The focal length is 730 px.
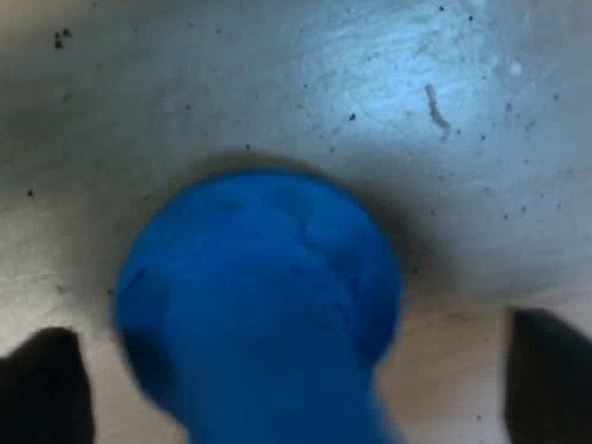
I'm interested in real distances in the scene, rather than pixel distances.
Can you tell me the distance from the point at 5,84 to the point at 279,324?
67 mm

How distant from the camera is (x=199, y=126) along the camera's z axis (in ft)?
0.42

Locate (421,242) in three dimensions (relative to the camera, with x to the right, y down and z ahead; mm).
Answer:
(24, 4, 139)

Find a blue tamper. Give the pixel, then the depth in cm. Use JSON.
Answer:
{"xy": [258, 319], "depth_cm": 9.2}

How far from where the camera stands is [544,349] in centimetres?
10.3

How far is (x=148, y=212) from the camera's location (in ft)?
0.43

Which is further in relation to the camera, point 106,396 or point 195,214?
point 106,396

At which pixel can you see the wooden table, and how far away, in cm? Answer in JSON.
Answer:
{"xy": [242, 54], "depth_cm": 12.5}

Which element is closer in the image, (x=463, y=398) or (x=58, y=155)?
(x=58, y=155)

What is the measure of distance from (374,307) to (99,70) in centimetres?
6.1

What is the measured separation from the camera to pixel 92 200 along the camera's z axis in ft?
0.43

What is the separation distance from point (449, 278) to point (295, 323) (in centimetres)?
5.8

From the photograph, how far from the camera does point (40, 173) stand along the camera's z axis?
0.13 m

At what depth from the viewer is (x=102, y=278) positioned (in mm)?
134

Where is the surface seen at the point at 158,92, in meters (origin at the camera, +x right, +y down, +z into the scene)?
(-0.024, -0.022, 0.125)

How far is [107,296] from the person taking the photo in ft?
0.45

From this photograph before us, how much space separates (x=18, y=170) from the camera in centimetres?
12.7

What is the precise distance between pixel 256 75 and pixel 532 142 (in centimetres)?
5.2
